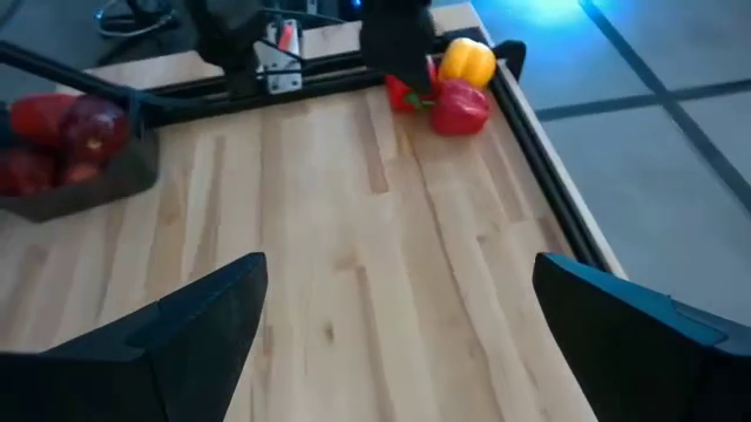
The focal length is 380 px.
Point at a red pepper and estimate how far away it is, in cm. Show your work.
Position in the image: (460, 115)
Opposite edges: (451, 135), (471, 86)
Span in the image = √((471 − 451)² + (135 − 86)²) = 53 px
Real span ≈ 6.8 cm
Distance from the camera = focal length × real span / span in the image = 380 × 6.8 / 53 = 48.8 cm
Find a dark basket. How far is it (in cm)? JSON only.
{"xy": [129, 176], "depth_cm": 50.1}
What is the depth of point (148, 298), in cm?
43.9
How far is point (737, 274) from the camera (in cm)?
128.1
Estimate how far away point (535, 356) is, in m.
0.37
